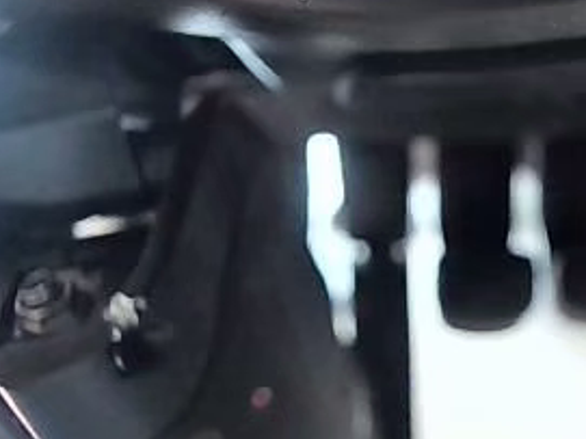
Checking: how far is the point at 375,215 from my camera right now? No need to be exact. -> approximately 5 inches
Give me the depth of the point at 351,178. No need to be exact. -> approximately 4 inches
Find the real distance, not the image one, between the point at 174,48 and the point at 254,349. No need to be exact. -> approximately 1 inch
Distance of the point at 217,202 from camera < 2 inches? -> nope
